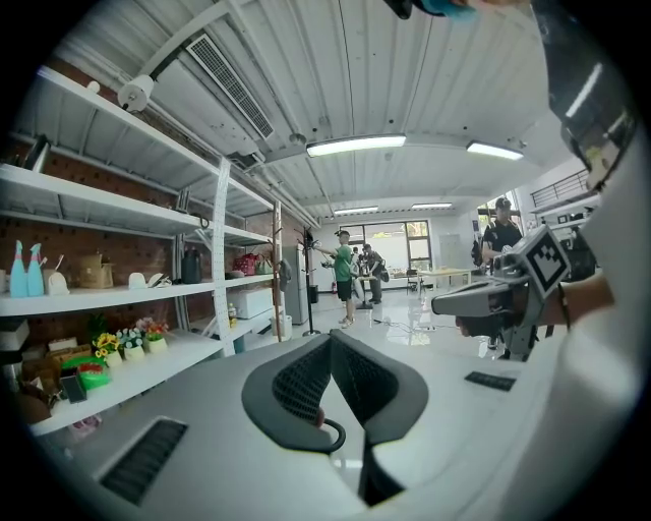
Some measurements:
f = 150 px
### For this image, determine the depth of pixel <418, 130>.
About 1.56 m

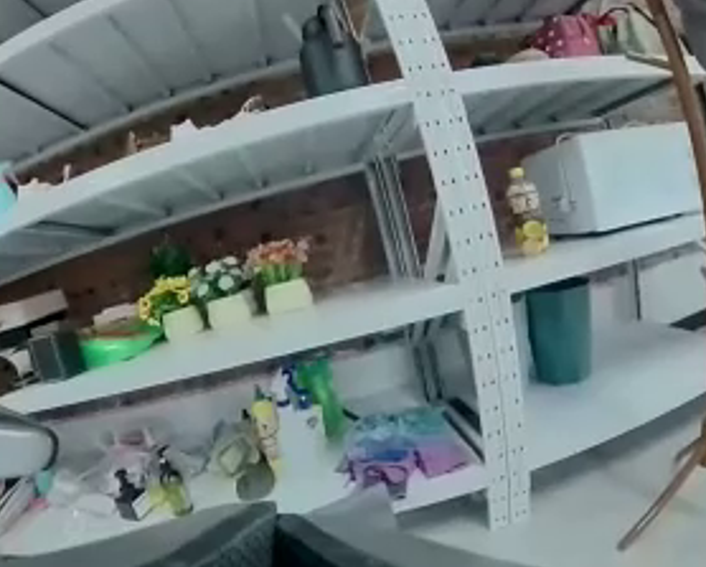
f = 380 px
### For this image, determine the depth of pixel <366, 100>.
About 0.74 m

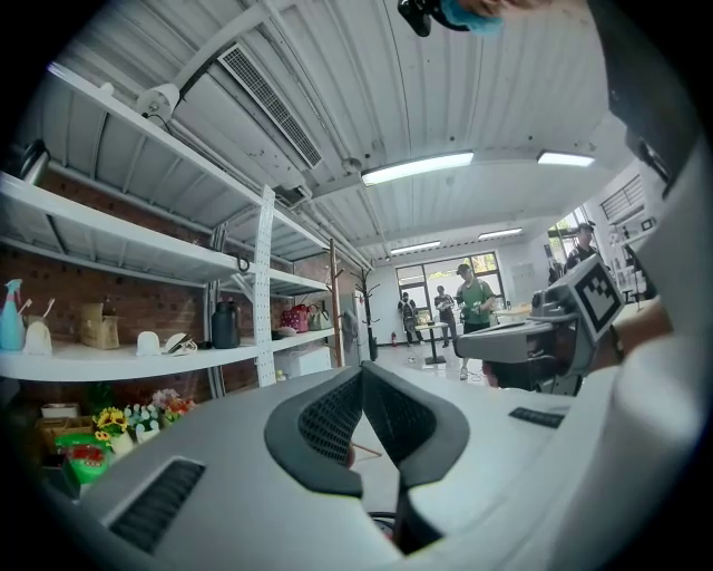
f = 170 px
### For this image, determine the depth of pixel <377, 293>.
About 5.19 m

